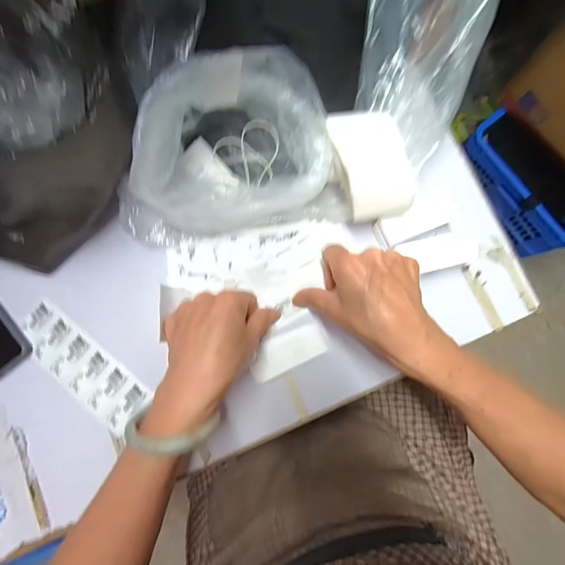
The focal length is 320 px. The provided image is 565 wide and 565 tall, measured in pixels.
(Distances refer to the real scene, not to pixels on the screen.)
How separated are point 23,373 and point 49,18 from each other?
1.004 feet

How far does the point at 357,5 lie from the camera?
0.295 m

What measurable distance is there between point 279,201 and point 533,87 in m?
0.884

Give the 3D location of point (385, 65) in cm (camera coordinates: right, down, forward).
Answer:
(10.3, -21.8, 31.9)

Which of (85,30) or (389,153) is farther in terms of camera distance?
(389,153)

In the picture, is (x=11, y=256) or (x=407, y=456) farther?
(x=407, y=456)

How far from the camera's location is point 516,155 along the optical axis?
969mm

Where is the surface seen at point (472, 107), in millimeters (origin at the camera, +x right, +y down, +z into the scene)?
(662, -610, 1109)

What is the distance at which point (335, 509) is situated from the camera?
0.304 m

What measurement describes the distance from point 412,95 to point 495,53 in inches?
47.98

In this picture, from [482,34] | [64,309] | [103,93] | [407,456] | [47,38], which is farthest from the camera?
[407,456]

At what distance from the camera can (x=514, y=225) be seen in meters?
0.942

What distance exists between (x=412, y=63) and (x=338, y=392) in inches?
13.28

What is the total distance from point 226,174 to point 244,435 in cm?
26.8

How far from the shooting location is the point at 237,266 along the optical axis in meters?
0.319

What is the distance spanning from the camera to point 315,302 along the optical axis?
303mm

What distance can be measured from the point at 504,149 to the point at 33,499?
4.256ft

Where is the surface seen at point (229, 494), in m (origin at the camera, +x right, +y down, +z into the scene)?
(-0.059, 0.234, 0.351)

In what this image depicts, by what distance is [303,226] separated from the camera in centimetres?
32.3

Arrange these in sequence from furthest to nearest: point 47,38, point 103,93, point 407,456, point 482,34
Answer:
point 407,456, point 482,34, point 103,93, point 47,38

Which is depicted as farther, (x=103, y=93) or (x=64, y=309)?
(x=64, y=309)

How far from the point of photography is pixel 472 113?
1101mm

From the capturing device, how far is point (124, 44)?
29.3 centimetres
